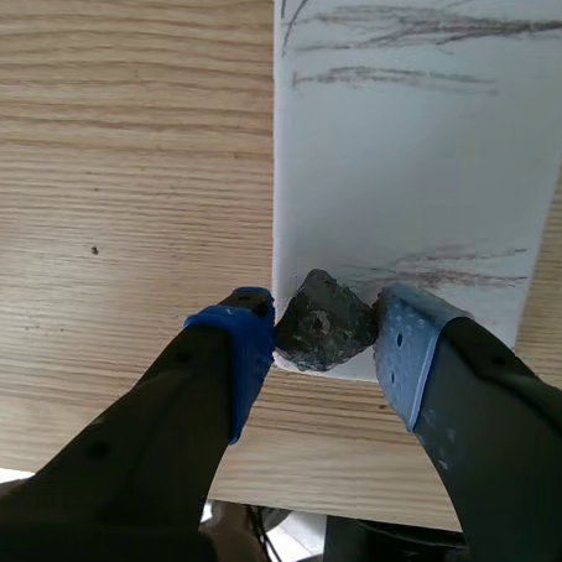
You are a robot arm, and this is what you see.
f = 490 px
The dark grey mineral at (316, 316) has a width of 0.9 inches.
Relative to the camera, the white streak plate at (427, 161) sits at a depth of 4.1 inches.
